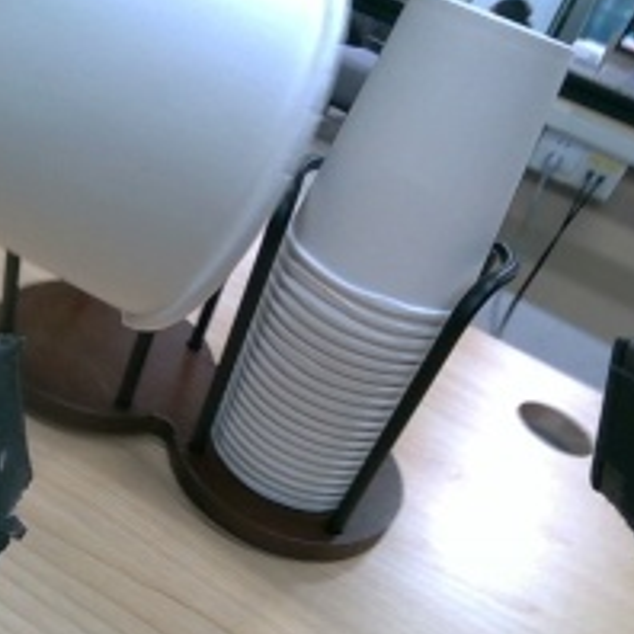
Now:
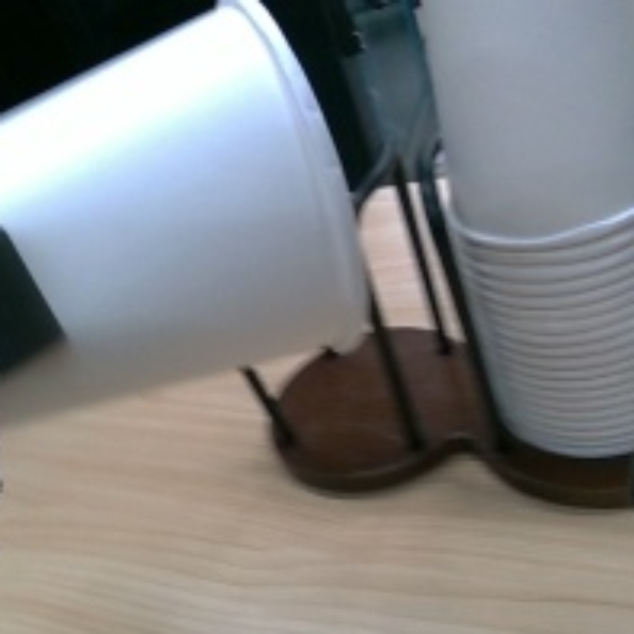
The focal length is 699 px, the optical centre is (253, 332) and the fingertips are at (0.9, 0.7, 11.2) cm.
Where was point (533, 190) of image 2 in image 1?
[366, 243]
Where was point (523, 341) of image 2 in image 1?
[275, 362]
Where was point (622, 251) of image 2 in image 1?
[398, 337]
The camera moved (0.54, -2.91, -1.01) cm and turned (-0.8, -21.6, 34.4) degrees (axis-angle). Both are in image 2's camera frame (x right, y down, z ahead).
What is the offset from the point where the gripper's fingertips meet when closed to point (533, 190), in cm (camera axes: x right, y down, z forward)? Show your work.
In image 1: (366, 243)
Lens distortion: small
With the camera's turn undone = (366, 243) rotated by (0.8, 21.6, -34.4) degrees = (564, 84)
Shift in y = 84 - 190 = -106 px
Pixels from centre = 84 - 332 = -248 px
Depth = (focal length · move down - pixels from centre · move ahead) / shift = (699 · (-2.91) - (-248) · (-1.01)) / (-106) = (-2034.09 - 250.48) / (-106) = -2284.57 / (-106) = 21.6 cm
Right of the camera = (x - centre x) · depth / focal length = (533 - 253) · 21.6 / 699 = 8.7 cm
Down from the camera = (y - centre y) · depth / focal length = (190 - 332) · 21.6 / 699 = -4.4 cm
From the fingertips = (right, down, depth) - fingertips = (8.7, -4.4, 21.6) - (0.9, 0.7, 11.2) = (7.8, -5.1, 10.4) cm
Between the fingers? no
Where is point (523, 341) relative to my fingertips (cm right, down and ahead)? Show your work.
In image 1: (275, 362)
Lens distortion: small
With the camera's turn undone = (275, 362) rotated by (0.8, 21.6, -34.4) degrees = (550, 253)
Shift in y = 253 - 341 = -88 px
Pixels from centre = 253 - 332 = -79 px
Depth = (focal length · move down - pixels from centre · move ahead) / shift = (699 · (-2.91) - (-79) · (-1.01)) / (-88) = (-2034.09 - 79.79) / (-88) = -2113.88 / (-88) = 24.0 cm
Right of the camera = (x - centre x) · depth / focal length = (523 - 253) · 24.0 / 699 = 9.3 cm
Down from the camera = (y - centre y) · depth / focal length = (341 - 332) · 24.0 / 699 = 0.3 cm
From the fingertips = (right, down, depth) - fingertips = (9.3, 0.3, 24.0) - (0.9, 0.7, 11.2) = (8.4, -0.4, 12.8) cm
Between the fingers? no
